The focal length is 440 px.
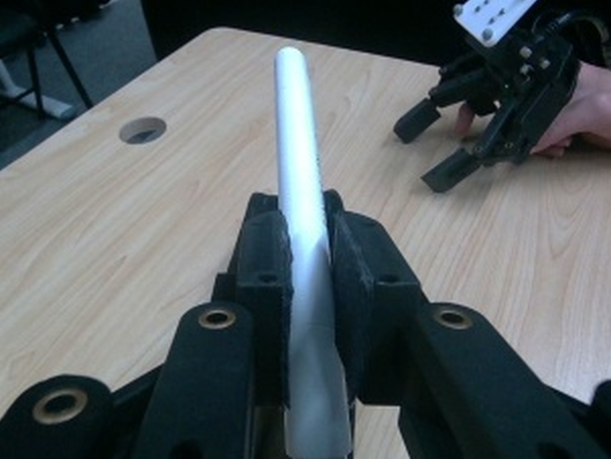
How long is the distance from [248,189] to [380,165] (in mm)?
121

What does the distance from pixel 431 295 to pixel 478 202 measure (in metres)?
0.108

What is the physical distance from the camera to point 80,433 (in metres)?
0.050

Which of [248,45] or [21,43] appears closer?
[248,45]

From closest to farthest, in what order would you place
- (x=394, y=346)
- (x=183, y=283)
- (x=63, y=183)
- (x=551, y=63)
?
(x=394, y=346) < (x=183, y=283) < (x=551, y=63) < (x=63, y=183)

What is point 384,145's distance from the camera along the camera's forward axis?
42.4cm

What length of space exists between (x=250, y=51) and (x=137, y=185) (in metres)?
0.269

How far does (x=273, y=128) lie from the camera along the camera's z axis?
0.445 m

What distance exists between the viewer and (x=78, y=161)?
412 millimetres

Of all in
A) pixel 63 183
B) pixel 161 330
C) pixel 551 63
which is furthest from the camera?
pixel 63 183

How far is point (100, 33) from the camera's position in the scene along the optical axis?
207.2 centimetres

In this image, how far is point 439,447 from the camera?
0.068 meters

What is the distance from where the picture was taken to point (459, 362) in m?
0.064

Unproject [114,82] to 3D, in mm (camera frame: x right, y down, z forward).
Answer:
(-778, -600, 1739)

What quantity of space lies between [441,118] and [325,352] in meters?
0.408

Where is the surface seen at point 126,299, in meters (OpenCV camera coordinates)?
(-0.127, 0.050, 0.302)

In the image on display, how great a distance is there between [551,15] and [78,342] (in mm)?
400

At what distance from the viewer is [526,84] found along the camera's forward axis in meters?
0.342

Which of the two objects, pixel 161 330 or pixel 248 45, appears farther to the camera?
pixel 248 45

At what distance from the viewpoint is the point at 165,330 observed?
28.7 centimetres

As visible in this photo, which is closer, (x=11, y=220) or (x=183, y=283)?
(x=183, y=283)

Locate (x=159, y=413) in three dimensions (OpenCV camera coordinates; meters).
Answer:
(-0.018, 0.023, 0.053)

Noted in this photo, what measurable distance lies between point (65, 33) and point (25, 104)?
72.5cm
